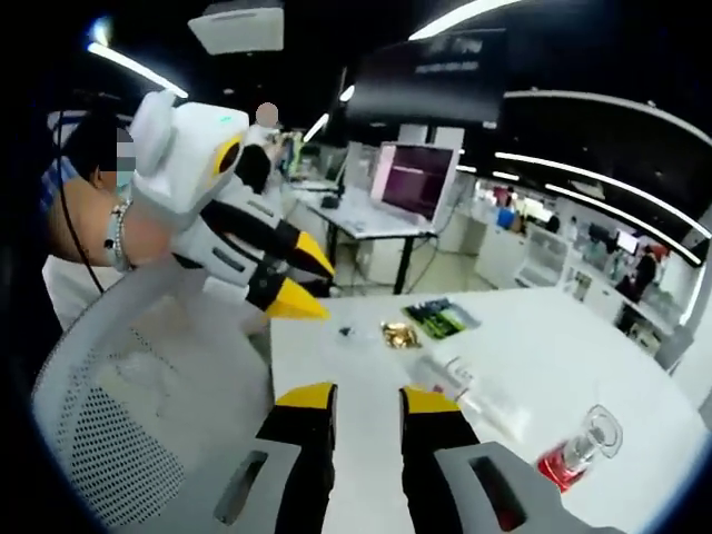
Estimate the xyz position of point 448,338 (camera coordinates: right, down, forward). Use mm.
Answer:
(148, 113, 418)

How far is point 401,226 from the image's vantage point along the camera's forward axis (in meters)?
0.62

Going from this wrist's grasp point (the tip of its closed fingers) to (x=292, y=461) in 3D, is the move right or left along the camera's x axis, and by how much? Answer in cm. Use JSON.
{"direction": "left", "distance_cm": 3.3}

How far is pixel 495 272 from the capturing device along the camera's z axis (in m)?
2.68

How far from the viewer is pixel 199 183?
97 millimetres

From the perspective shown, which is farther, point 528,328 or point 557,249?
point 557,249

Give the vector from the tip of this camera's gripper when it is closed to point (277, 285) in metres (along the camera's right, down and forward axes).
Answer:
(-0.076, -0.051, 0.028)

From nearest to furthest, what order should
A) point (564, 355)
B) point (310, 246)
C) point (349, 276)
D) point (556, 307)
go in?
1. point (310, 246)
2. point (564, 355)
3. point (556, 307)
4. point (349, 276)

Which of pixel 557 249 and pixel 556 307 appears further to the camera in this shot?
pixel 557 249

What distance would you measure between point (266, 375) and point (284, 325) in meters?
0.11

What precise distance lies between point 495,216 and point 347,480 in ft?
10.66

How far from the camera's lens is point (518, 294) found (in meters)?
0.69

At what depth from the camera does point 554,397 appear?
280 millimetres

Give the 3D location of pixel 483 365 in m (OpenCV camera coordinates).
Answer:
(0.196, 0.150, 0.358)

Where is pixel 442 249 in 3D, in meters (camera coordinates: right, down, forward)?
(1.153, -0.467, 3.658)

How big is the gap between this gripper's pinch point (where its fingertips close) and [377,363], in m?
0.22

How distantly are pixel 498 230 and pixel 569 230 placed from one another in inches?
126.23

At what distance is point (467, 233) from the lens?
3.52 meters

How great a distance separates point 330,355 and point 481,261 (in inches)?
118.65

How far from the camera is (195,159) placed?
8.6 cm

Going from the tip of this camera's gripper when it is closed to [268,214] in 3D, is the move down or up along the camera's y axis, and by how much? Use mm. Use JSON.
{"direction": "up", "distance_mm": 110}

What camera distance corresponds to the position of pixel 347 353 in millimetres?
350

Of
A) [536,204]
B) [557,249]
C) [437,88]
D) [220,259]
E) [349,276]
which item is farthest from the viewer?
[536,204]

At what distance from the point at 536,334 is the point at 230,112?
666 millimetres

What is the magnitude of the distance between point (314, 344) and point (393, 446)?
7.80 inches

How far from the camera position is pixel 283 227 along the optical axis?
0.621ft

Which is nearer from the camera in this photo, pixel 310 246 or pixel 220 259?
pixel 220 259
